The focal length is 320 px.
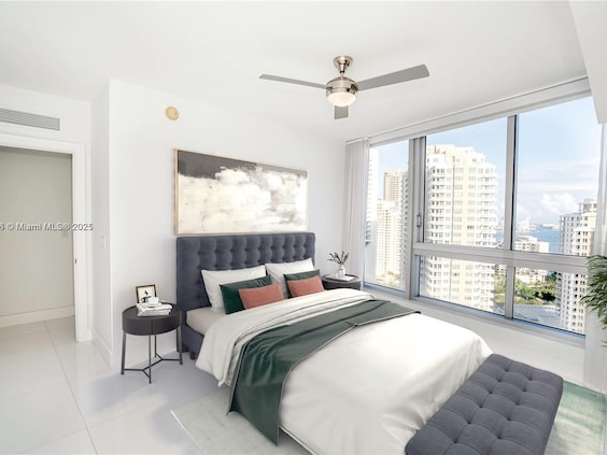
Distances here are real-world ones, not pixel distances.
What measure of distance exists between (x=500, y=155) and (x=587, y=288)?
152 cm

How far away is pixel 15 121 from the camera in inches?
115

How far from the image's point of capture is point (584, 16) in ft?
5.51

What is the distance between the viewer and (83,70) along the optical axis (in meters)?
2.60

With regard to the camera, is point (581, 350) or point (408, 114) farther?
point (408, 114)

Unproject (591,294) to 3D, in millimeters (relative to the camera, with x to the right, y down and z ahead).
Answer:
(2423, 562, 2692)

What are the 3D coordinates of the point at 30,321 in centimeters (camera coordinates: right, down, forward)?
(-347, 119, 396)

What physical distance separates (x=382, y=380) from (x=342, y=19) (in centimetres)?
216

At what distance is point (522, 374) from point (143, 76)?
3.72 metres

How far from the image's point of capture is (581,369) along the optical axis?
9.46 ft

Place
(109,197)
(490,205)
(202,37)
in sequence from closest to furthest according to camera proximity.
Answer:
1. (202,37)
2. (109,197)
3. (490,205)

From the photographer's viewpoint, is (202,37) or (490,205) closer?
(202,37)

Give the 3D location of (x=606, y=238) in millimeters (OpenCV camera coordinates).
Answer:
(2456, 87, 2594)

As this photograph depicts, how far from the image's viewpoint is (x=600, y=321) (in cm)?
262

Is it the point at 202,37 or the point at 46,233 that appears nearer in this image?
the point at 202,37

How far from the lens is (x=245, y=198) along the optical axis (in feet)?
12.3

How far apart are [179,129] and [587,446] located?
4.11 m

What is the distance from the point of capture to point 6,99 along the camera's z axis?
2.88 meters

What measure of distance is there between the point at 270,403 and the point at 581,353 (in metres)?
2.89

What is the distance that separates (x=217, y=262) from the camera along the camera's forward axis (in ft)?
11.2

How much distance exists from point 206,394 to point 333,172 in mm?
3387

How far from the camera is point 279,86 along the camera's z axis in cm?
293

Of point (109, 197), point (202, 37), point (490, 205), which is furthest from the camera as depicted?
point (490, 205)
